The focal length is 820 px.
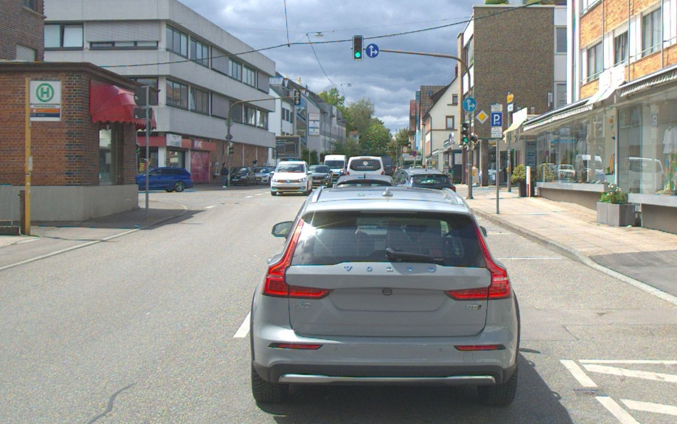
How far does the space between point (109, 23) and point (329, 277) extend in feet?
184

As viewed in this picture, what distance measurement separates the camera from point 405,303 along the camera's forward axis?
5008mm

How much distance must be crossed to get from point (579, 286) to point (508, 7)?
4232cm

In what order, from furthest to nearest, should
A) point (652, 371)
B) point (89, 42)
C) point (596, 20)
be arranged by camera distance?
point (89, 42)
point (596, 20)
point (652, 371)

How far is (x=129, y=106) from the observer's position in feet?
80.5

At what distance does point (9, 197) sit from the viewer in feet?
77.2

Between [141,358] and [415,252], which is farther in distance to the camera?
[141,358]

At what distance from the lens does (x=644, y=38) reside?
2659 cm

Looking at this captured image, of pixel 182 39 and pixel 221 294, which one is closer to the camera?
pixel 221 294

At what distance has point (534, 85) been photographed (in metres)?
51.2

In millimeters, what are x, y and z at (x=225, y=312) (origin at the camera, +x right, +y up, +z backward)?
(-1300, -1106, -9665)

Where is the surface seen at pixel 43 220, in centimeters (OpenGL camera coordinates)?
(-815, -22, -2346)

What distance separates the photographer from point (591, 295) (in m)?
10.8

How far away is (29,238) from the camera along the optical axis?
1951 centimetres

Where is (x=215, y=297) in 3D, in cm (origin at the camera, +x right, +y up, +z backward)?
(-157, -104, -1077)

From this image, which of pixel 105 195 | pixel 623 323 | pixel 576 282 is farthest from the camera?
pixel 105 195

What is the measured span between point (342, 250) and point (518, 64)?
157ft

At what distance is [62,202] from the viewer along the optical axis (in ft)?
76.9

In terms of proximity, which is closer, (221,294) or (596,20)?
(221,294)

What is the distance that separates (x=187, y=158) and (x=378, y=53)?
30591 millimetres

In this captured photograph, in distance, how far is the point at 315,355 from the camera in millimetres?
4968

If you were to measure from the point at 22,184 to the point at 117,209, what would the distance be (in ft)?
10.9

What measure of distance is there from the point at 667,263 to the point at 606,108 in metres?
9.22
